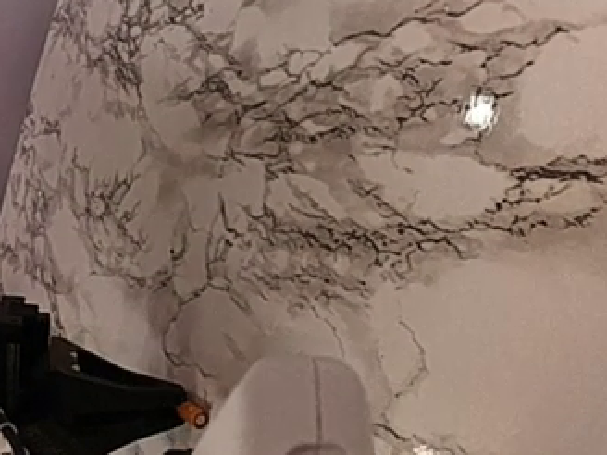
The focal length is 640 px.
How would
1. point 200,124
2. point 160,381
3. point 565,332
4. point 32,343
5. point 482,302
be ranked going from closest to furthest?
point 565,332 < point 482,302 < point 32,343 < point 160,381 < point 200,124

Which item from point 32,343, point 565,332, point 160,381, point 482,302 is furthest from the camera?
point 160,381

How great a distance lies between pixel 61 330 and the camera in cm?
51.6

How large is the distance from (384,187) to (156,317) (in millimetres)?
192

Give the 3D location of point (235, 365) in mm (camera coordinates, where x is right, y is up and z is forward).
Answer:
(-33, -69, 314)

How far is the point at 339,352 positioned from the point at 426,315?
47 millimetres

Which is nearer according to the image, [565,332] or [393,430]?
[565,332]

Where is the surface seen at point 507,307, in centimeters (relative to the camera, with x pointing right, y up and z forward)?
(6.8, -2.7, 20.4)

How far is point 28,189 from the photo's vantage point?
26.44 inches

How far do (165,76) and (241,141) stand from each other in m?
0.123

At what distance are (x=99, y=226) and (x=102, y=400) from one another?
21.8 centimetres

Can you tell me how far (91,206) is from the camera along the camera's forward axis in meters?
0.500

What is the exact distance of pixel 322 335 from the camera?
0.270 metres

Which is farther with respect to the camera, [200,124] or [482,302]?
[200,124]

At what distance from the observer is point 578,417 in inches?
6.97

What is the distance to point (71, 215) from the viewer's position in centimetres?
54.1

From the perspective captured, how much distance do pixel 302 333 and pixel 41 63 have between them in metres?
0.607

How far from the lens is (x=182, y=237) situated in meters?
0.376

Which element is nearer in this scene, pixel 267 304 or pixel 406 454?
pixel 406 454

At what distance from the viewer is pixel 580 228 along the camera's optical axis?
0.187 m

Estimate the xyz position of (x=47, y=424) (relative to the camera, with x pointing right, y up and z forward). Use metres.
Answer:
(-0.103, -0.083, 0.240)

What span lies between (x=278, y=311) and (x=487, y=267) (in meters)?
0.114

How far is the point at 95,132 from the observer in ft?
1.720
